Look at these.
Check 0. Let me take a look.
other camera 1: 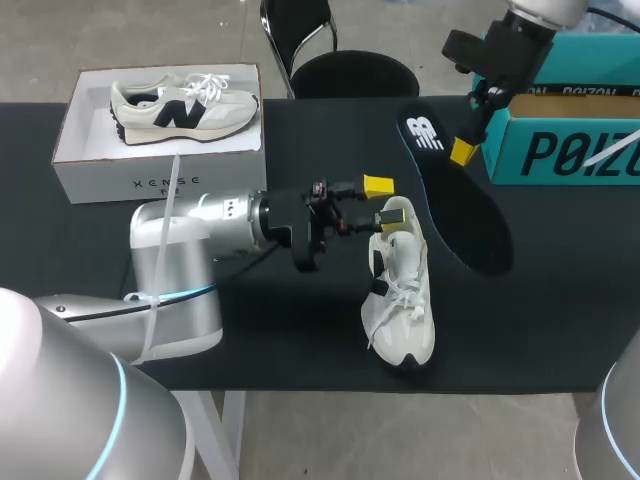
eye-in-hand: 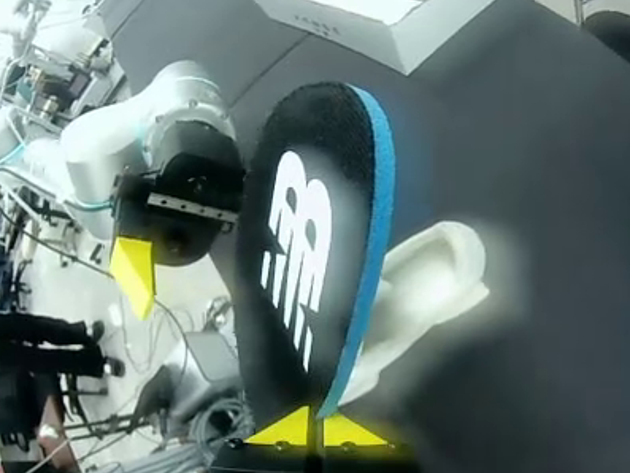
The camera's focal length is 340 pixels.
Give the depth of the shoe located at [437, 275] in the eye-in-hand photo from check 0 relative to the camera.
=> It's roughly 28.3 cm from the lens.
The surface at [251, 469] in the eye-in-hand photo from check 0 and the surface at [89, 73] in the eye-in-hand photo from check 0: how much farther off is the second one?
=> Roughly 228.6 cm farther from the camera.
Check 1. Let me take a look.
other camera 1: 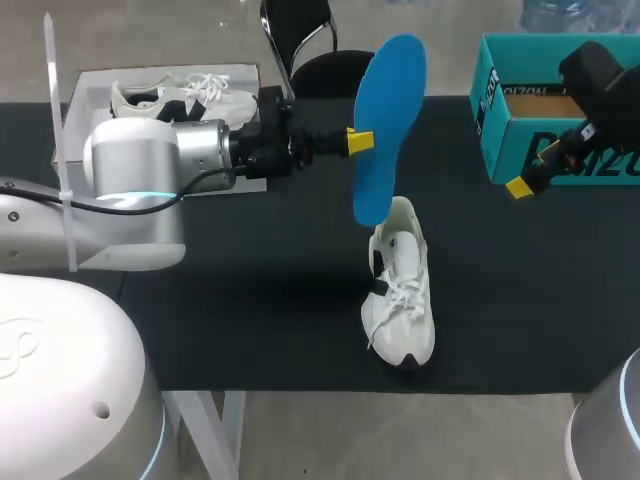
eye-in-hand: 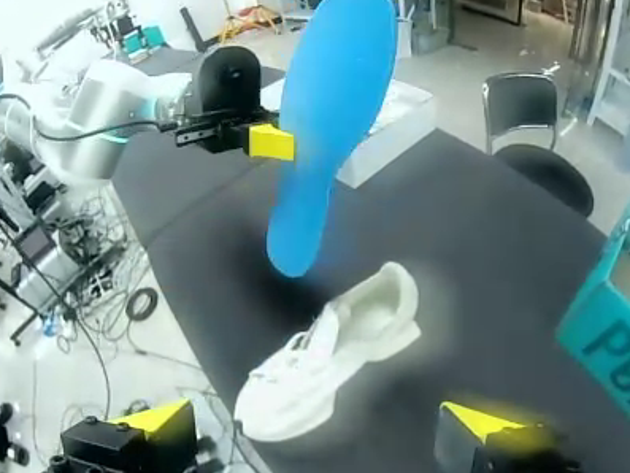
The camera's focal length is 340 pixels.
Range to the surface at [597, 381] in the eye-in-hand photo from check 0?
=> I'd say 24.3 cm.
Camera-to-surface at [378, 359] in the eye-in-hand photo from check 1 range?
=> The surface at [378, 359] in the eye-in-hand photo from check 1 sits about 43.1 cm away.
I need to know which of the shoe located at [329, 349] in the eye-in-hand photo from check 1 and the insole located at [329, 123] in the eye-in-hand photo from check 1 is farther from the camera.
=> The shoe is the farther one.
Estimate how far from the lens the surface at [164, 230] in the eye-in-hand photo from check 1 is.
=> Approximately 68.3 cm.
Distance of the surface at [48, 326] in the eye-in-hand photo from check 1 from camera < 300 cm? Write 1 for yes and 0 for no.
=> 1
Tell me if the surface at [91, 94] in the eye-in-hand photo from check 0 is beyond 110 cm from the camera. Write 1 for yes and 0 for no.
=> 1
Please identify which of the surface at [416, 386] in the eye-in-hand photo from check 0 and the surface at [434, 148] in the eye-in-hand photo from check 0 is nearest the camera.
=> Should be the surface at [416, 386] in the eye-in-hand photo from check 0.
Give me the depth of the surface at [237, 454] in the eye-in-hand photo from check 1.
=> The camera is 92.4 cm from the surface at [237, 454] in the eye-in-hand photo from check 1.
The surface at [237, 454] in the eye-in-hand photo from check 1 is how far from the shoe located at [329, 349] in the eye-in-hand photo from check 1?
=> 88.6 cm
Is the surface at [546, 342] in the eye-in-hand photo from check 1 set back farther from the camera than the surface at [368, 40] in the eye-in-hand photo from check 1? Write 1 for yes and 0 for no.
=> 1
